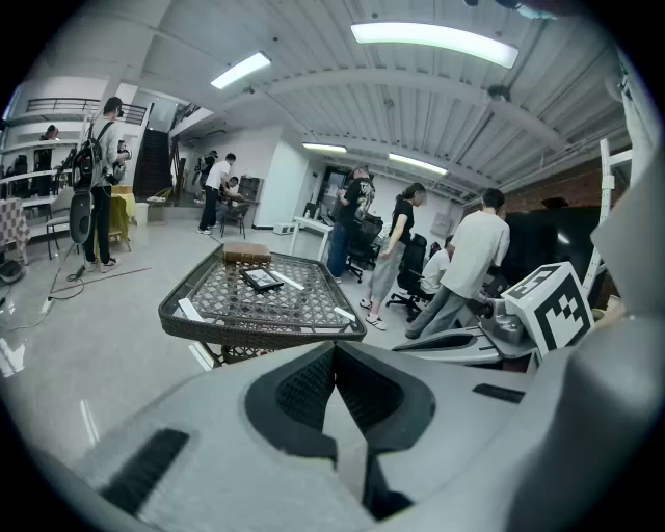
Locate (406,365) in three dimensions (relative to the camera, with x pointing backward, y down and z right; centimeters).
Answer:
(-6.7, 5.1, 3.8)

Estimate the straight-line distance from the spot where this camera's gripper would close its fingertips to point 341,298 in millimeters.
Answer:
521

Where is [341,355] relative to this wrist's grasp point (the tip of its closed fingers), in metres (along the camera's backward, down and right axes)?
(0.017, 0.006, -0.002)

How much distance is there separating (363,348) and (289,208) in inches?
201.73

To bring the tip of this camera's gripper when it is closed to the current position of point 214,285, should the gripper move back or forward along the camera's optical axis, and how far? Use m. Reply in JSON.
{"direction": "forward", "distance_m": 0.339}

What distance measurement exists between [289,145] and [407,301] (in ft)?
15.544

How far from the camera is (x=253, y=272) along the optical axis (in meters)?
0.571

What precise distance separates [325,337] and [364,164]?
2.055 metres

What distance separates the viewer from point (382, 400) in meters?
0.060

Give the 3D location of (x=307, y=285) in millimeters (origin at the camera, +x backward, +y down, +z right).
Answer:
(-662, 88, -108)

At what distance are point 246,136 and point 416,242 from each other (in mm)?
5204

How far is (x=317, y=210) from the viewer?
250.1cm

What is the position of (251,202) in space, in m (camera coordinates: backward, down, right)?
(-3.683, -1.647, -2.102)

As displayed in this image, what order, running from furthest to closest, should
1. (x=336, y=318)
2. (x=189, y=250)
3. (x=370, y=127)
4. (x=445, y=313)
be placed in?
(x=370, y=127)
(x=189, y=250)
(x=445, y=313)
(x=336, y=318)

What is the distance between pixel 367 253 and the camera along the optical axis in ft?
9.133

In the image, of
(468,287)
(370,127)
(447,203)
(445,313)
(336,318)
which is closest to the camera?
(336,318)

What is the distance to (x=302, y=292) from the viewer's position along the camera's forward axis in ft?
1.967

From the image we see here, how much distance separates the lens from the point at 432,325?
4.237 ft

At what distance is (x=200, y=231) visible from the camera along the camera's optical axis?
2532mm

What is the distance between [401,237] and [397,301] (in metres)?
1.094

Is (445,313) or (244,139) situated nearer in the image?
(445,313)

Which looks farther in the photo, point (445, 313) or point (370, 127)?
point (370, 127)

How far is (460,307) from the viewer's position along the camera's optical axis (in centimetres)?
112.2

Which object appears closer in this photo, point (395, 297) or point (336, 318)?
point (336, 318)

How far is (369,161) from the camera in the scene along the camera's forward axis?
12.576 feet

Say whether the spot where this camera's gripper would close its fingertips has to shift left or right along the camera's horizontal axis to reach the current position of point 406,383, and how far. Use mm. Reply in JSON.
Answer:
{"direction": "right", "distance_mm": 24}

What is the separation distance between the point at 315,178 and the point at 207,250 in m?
4.312
